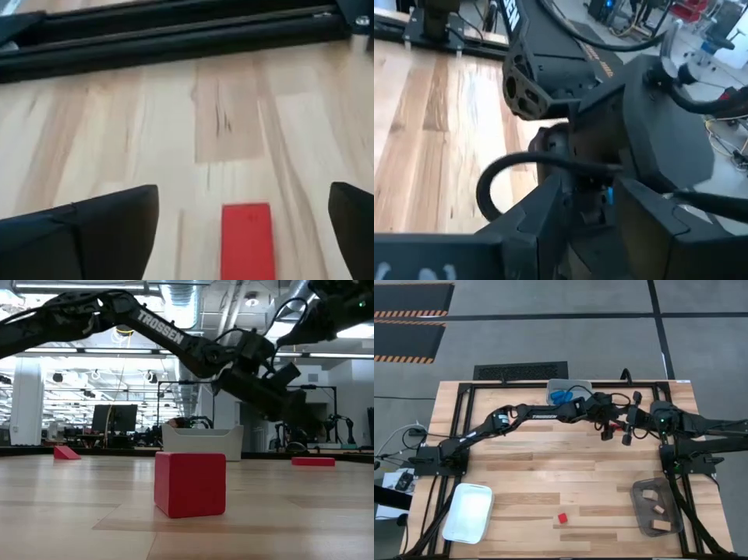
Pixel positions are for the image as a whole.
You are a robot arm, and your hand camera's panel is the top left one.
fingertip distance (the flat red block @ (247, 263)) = 61 millimeters
